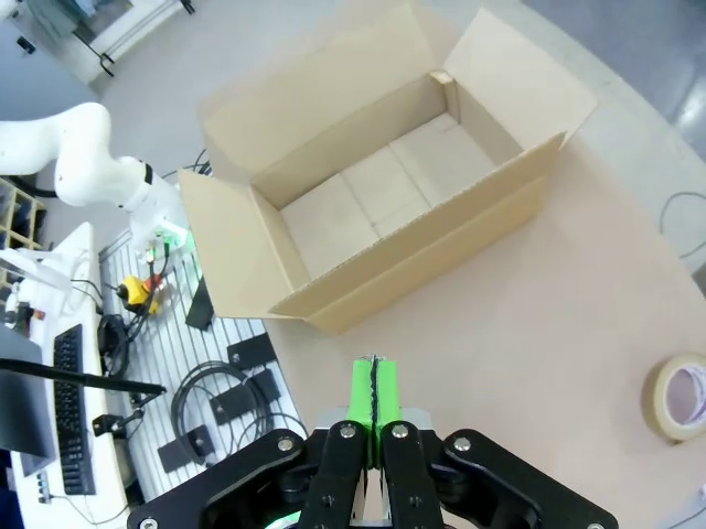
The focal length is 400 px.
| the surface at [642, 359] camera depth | 17 in. |
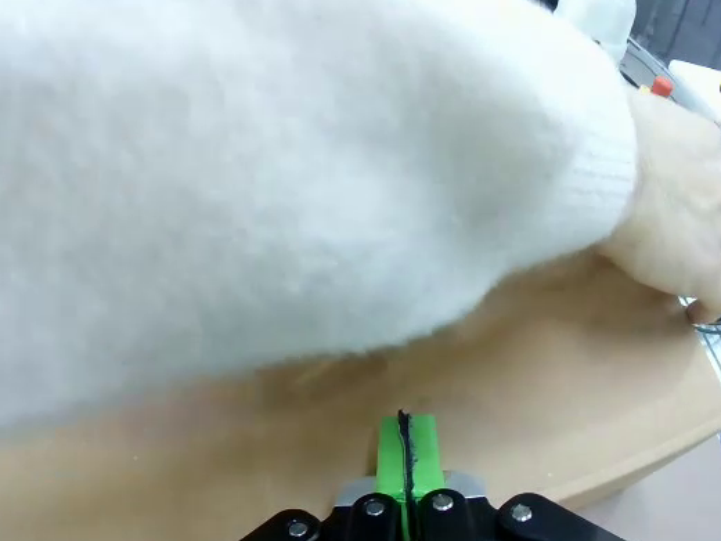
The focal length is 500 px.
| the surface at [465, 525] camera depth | 3 in. |
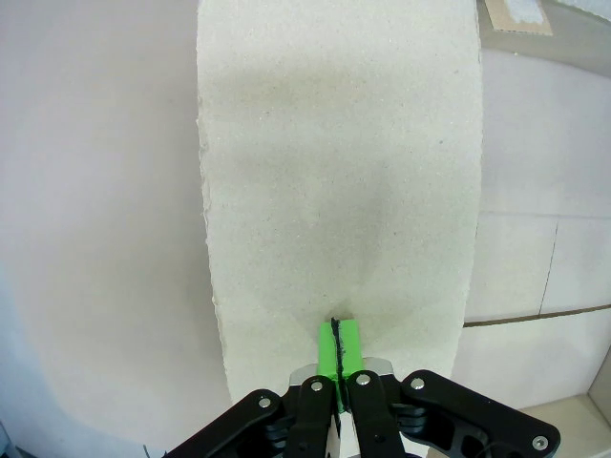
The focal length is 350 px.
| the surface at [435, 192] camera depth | 5 in. |
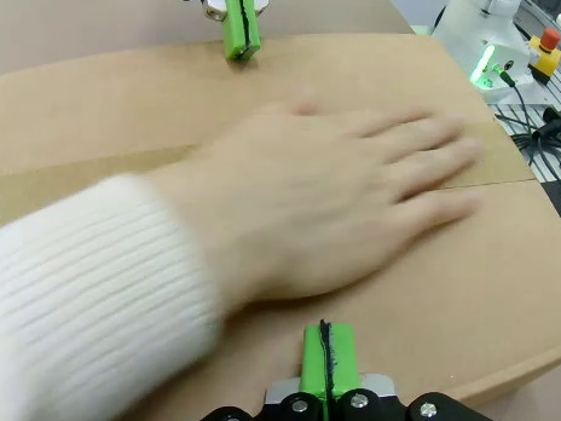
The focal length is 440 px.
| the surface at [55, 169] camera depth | 8 in. |
